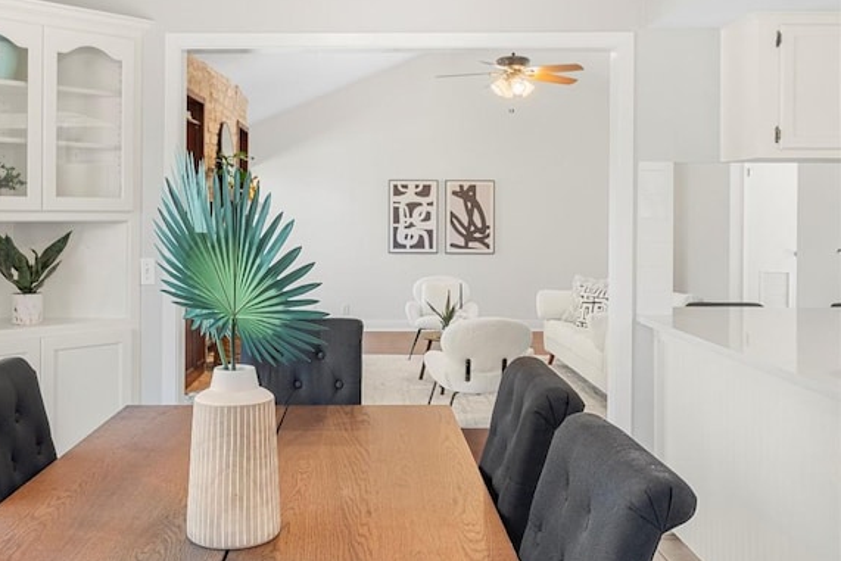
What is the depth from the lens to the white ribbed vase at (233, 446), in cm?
127.1
